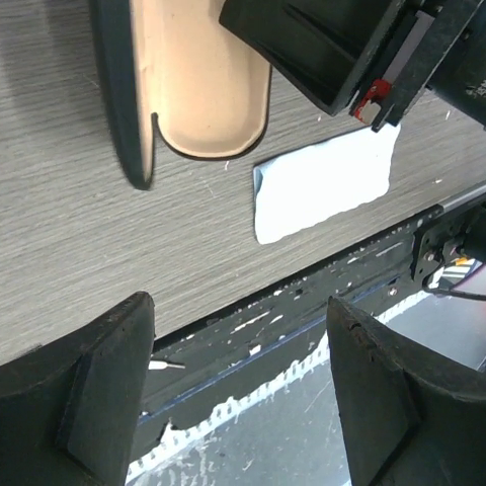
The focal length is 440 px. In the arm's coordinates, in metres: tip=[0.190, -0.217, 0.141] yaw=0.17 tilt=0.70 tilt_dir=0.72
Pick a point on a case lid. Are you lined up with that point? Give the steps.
Case lid: at (184, 78)
Spot straight below the gripper: (106, 182)
Offset right in the image: about 0.037 m
Offset up in the image: about 0.055 m
Image right, in the arm's axes = (cos(yaw), sin(yaw)) = (cos(0.17), sin(0.17)) = (0.986, 0.169)
Image up, in the arm's axes = (-sin(yaw), cos(yaw)) = (-0.169, 0.986)
Move = offset right * image right + offset up * image up = 0.037 * (0.986, 0.169) + 0.055 * (-0.169, 0.986) = (0.027, 0.060) m
Goal = tip + move = (0.190, -0.217) + (0.027, 0.060) = (0.217, -0.157) m
Length of the move = sqrt(0.027^2 + 0.060^2) = 0.066 m
Lined up (within 0.02 m)? 0.066 >= 0.02, so no
